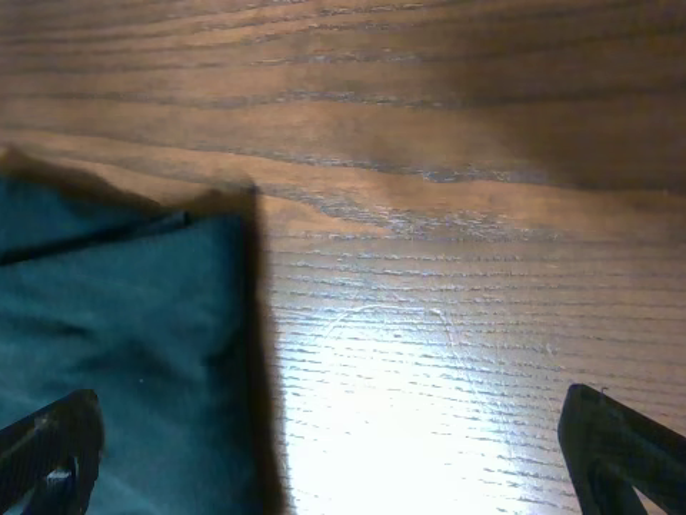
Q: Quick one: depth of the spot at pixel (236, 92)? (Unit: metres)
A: approx. 0.190 metres
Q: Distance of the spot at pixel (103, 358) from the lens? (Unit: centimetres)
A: approx. 20.8 centimetres
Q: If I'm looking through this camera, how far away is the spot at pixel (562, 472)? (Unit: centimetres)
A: approx. 16.9 centimetres
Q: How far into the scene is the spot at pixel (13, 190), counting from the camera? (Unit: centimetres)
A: approx. 22.2 centimetres
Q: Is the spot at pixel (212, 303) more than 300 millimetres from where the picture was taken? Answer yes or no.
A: no
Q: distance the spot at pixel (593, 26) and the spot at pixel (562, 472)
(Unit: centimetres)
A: approx. 15.3 centimetres
